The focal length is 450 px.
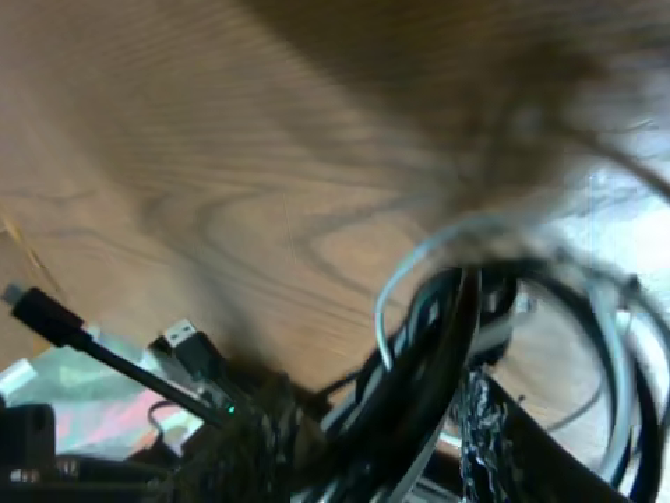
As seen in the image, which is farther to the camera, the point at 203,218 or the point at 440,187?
the point at 203,218

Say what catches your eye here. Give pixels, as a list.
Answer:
- black USB plug (180, 336)

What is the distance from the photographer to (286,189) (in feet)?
0.83

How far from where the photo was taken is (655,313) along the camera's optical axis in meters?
0.16

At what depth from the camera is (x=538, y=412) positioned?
0.22 m

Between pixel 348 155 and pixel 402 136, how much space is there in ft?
0.11

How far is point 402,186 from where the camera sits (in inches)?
7.89

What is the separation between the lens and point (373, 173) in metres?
0.21

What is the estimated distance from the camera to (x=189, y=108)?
27.1cm

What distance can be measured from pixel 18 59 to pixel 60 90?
57mm

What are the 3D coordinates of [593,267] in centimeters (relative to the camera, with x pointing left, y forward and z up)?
(-9.7, 16.2, -0.6)

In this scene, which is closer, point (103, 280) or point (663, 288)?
point (663, 288)

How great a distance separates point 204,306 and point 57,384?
606mm

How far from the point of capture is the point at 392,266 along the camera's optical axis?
0.768 feet

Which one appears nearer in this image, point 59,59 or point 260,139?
point 260,139

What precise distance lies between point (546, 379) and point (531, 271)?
6.2 cm

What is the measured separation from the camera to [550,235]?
0.546ft

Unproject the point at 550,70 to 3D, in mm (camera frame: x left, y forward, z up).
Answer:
(-67, 136, 56)
